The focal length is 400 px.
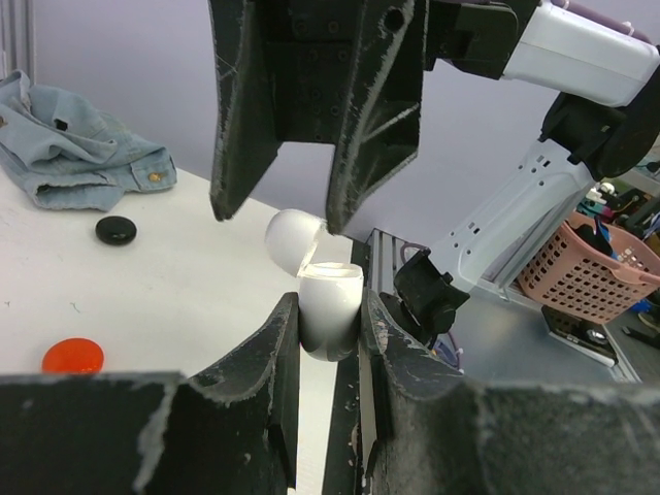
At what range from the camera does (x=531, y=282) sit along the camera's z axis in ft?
2.82

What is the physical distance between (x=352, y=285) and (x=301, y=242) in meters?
0.02

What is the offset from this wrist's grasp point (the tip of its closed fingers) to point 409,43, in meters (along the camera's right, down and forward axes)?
(0.033, -0.105, 0.019)

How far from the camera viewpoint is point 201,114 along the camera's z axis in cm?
74.6

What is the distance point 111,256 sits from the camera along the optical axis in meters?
0.51

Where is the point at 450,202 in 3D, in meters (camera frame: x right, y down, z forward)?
(0.225, -0.087, 0.795)

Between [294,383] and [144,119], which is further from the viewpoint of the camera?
[144,119]

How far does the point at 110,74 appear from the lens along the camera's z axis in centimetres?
72.6

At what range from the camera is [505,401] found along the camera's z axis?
3.3cm

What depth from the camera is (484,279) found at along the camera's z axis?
2.796ft

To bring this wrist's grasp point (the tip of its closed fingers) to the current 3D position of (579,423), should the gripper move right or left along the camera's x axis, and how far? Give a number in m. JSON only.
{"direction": "right", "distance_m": 0.022}

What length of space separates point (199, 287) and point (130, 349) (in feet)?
0.41

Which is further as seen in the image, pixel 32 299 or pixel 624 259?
pixel 624 259

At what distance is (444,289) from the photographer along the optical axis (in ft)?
1.57

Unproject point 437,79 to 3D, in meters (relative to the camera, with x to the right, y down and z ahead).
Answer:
(0.171, -0.281, 0.675)

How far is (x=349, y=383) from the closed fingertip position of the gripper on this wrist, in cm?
39.1

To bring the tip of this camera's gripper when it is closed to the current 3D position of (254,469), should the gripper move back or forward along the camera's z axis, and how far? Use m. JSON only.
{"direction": "back", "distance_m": 0.083}

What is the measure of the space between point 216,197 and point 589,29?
328mm

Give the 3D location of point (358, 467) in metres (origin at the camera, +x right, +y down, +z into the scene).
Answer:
(0.023, 0.234, 0.423)

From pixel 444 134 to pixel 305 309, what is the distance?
673mm

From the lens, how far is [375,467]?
9.3 cm

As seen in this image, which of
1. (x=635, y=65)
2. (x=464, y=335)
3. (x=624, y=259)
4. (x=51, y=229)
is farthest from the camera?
(x=624, y=259)

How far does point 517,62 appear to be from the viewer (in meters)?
0.30

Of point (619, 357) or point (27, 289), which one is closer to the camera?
point (27, 289)

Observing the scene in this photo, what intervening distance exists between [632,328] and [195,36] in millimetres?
3196

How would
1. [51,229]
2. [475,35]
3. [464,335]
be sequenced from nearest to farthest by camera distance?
1. [475,35]
2. [51,229]
3. [464,335]

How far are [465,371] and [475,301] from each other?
20.5cm
